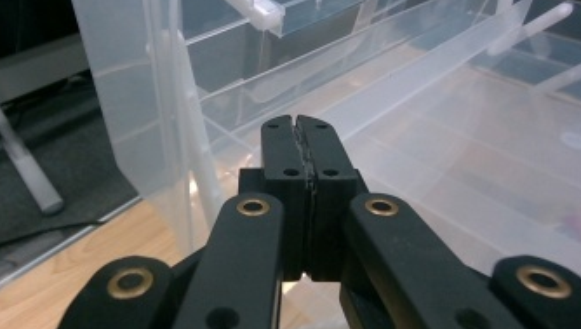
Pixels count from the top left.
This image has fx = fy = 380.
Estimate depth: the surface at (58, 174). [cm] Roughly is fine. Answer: about 137 centimeters
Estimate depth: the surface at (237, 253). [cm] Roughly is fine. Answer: about 6 centimeters
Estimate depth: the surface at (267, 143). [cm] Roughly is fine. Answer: about 10 centimeters
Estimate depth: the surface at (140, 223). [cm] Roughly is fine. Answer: about 36 centimeters
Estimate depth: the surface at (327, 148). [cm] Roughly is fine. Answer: about 10 centimeters
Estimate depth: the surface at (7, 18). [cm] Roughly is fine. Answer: about 139 centimeters
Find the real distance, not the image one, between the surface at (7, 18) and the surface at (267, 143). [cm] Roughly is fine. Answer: about 180 centimeters
